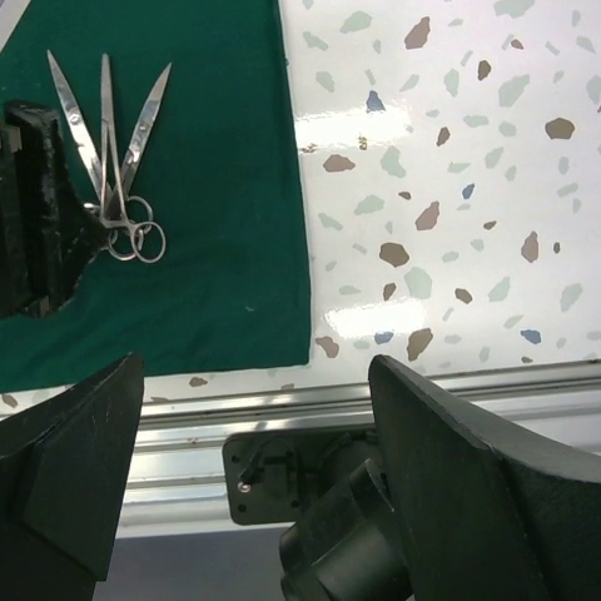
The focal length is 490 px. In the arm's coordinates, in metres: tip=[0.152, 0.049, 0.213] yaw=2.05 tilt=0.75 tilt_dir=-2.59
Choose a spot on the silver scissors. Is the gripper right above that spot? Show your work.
Silver scissors: at (115, 219)
Where the gripper would land: (276, 298)
Gap right in the picture ≈ -0.112 m
Gap up in the picture ≈ 0.055 m
Picture right, in the arm's axes = (cos(yaw), sin(yaw)) = (cos(2.05), sin(2.05)) = (-0.461, 0.887)
Picture up, in the arm's axes = (-sin(yaw), cos(yaw)) = (-0.887, -0.461)
Move = gap right × picture right + gap up × picture up = -0.112 × (-0.461, 0.887) + 0.055 × (-0.887, -0.461) = (0.003, -0.125) m
Target = tip + move = (0.152, 0.049) + (0.003, -0.125) = (0.155, -0.076) m
Distance to move = √(0.003² + (-0.125)²) = 0.125 m
Lined up (within 0.02 m)? 0.125 ≥ 0.02, so no
